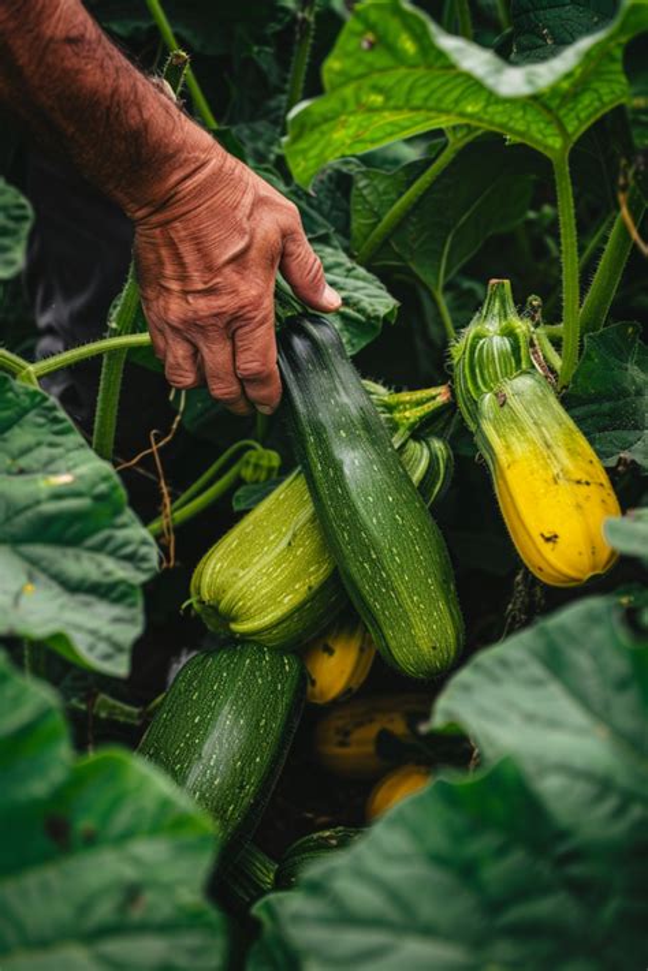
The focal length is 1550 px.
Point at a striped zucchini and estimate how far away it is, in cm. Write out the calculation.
Position in the image: (369, 505)
Opposite edges: (293, 320), (435, 672)
Size in the image = √((435 - 293)² + (672 - 320)²) = 380 px
Actual size ≈ 21.8 cm
Depth = focal length × actual size / size in the image = 1550 × 21.8 / 380 = 88.9 cm
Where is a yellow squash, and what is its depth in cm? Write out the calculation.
Position in the image: (533, 449)
Opposite edges: (490, 286), (583, 581)
Size in the image = √((583 - 490)² + (581 - 286)²) = 309 px
Actual size ≈ 16.8 cm
Depth = focal length × actual size / size in the image = 1550 × 16.8 / 309 = 84.3 cm
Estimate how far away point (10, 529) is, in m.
0.730
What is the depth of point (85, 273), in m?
1.151
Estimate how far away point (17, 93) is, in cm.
81.8
